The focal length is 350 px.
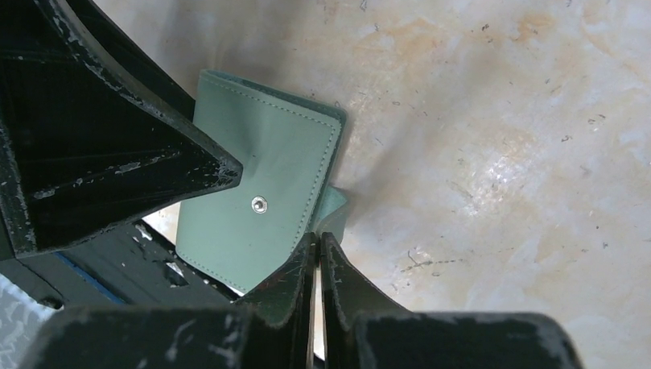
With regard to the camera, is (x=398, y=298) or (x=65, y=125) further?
(x=398, y=298)

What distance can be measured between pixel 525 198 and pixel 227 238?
0.151 m

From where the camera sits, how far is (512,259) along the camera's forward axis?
172 millimetres

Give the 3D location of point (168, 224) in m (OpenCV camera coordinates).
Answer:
(-0.099, 0.025, 0.219)

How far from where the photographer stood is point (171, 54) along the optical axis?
188 mm

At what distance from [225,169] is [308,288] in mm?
78

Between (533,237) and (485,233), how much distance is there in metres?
0.022

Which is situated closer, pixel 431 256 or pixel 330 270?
pixel 330 270

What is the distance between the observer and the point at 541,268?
0.169m

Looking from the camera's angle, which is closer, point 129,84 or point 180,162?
point 129,84

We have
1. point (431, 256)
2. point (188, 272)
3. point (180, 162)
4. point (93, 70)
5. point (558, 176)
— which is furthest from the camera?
point (188, 272)

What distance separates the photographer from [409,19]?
0.509 feet

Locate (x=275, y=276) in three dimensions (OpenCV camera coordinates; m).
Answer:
(-0.013, 0.025, 0.094)

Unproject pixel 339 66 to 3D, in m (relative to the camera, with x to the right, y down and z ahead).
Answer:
(0.007, -0.057, 0.168)

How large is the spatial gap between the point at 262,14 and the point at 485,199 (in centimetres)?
14.1

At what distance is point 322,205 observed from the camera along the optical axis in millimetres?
178

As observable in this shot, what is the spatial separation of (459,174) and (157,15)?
0.577ft

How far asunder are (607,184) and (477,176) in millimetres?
55

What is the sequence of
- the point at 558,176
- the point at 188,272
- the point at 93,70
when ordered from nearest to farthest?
the point at 93,70 → the point at 558,176 → the point at 188,272

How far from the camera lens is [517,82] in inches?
5.95

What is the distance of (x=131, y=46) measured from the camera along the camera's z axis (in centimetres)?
14.7

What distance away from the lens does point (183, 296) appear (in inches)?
9.07

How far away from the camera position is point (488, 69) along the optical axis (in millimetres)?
153
